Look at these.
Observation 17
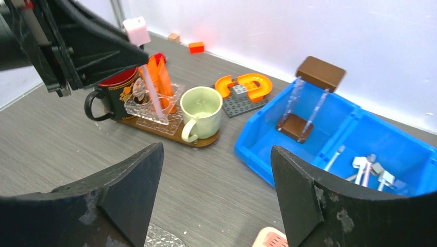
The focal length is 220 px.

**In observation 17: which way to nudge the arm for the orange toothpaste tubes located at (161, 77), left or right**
left

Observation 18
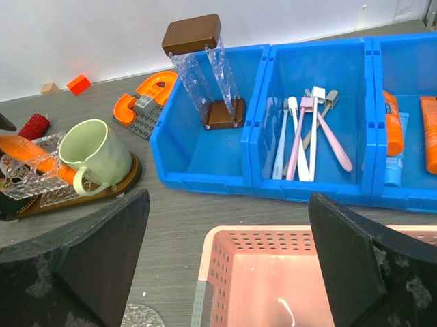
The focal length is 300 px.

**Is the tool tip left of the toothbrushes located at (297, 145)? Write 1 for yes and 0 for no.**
1

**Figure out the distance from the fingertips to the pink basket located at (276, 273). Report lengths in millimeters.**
280mm

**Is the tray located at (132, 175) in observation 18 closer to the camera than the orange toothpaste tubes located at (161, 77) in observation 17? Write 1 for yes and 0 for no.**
0

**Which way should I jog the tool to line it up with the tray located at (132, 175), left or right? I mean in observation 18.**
left

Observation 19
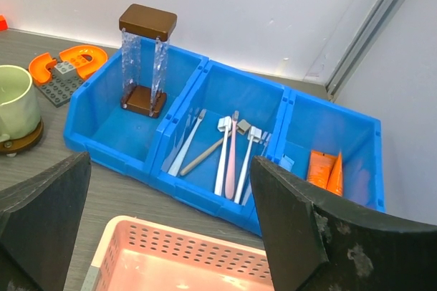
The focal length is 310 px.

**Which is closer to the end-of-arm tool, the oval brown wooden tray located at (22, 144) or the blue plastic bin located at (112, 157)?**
the blue plastic bin

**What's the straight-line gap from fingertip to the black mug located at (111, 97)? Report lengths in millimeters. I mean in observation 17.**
409mm

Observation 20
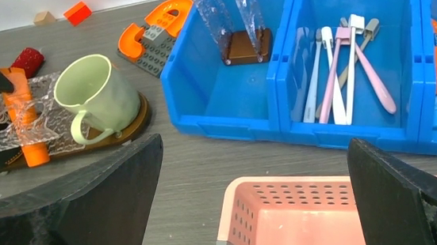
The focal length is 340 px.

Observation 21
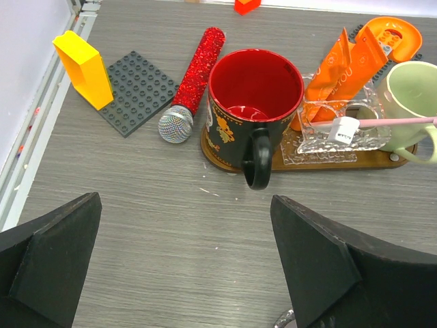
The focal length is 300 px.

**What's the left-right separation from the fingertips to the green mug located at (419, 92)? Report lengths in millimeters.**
306mm to the right

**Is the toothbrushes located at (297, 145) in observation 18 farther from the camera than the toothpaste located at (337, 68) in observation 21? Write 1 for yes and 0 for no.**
1

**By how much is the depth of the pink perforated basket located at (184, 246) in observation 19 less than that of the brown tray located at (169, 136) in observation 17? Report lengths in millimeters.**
128mm

